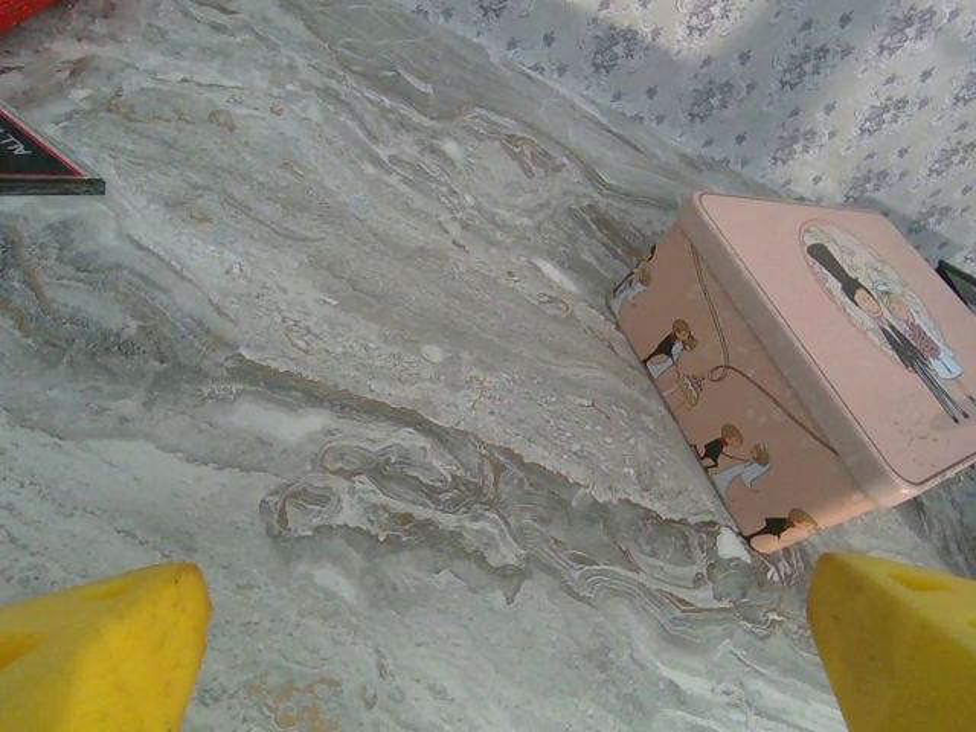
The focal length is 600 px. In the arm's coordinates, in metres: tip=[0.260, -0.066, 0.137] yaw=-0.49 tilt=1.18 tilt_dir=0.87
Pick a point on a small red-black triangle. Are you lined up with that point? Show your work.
Small red-black triangle: at (38, 160)
Where the gripper would land if lowered vertically: (313, 713)
Offset right in the picture ≈ -0.150 m
Offset up in the picture ≈ 0.181 m
Picture right, in the arm's axes = (cos(yaw), sin(yaw)) = (cos(-0.49), sin(-0.49)) = (0.882, -0.471)
Picture up, in the arm's axes = (-sin(yaw), cos(yaw)) = (0.471, 0.882)
Move = offset right * picture right + offset up * picture up = -0.150 * (0.882, -0.471) + 0.181 * (0.471, 0.882) = (-0.047, 0.230) m
New position = tip + move = (0.260, -0.066) + (-0.047, 0.230) = (0.213, 0.164) m
Length of the move = sqrt((-0.047)^2 + 0.230^2) = 0.235 m
Lined up (within 0.02 m)? 0.235 >= 0.02, so no
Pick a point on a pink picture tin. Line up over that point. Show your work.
Pink picture tin: at (809, 351)
Where the gripper would land if lowered vertically: (313, 713)
Offset right in the picture ≈ 0.179 m
Offset up in the picture ≈ 0.150 m
Picture right, in the arm's axes = (cos(yaw), sin(yaw)) = (cos(-0.49), sin(-0.49)) = (0.882, -0.471)
Picture up, in the arm's axes = (-sin(yaw), cos(yaw)) = (0.471, 0.882)
Move = offset right * picture right + offset up * picture up = 0.179 * (0.882, -0.471) + 0.150 * (0.471, 0.882) = (0.229, 0.048) m
New position = tip + move = (0.260, -0.066) + (0.229, 0.048) = (0.489, -0.018) m
Length of the move = sqrt(0.229^2 + 0.048^2) = 0.234 m
Lined up before the move (within 0.02 m)? 0.234 >= 0.02, so no
